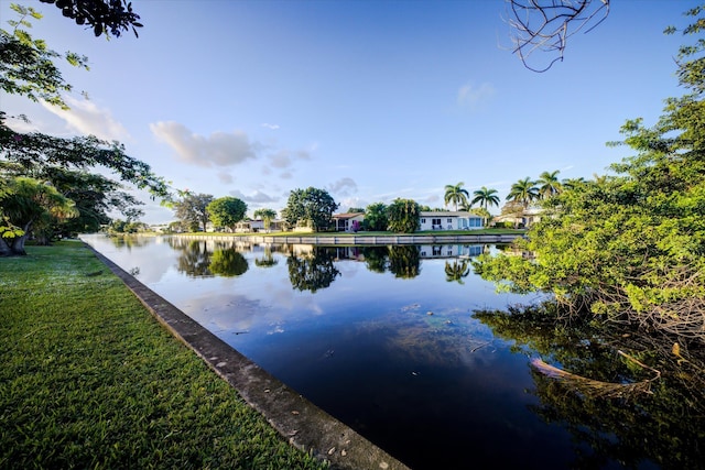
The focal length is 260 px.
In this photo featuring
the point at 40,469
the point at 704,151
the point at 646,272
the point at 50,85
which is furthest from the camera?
the point at 704,151

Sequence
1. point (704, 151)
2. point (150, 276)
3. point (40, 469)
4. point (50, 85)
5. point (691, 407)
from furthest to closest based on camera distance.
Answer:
point (150, 276)
point (704, 151)
point (50, 85)
point (691, 407)
point (40, 469)

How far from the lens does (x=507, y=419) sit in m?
3.71

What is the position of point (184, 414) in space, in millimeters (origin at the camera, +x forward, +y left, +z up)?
(2822, 1789, -1913)

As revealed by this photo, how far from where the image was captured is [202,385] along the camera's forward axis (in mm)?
3377

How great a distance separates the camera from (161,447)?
241 cm

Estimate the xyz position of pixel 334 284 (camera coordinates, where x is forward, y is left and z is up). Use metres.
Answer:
(12.40, 0.85, -2.32)

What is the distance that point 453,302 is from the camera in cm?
914

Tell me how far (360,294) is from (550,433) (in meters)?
7.43

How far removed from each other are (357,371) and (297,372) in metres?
1.12

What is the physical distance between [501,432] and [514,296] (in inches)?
281

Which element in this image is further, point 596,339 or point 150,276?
point 150,276

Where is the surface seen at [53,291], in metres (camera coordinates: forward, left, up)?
(8.09, 9.13, -1.71)

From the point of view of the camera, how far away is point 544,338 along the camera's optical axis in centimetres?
618

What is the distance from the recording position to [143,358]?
159 inches

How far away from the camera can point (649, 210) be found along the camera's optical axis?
215 inches

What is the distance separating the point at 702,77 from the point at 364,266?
15.7 metres

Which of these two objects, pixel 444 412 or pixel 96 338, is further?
pixel 96 338

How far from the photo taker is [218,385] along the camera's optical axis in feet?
11.2

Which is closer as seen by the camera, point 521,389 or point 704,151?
point 521,389

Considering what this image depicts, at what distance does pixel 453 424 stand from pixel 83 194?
27267 mm

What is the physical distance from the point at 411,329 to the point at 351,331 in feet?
5.06

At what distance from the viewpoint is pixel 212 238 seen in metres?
62.4
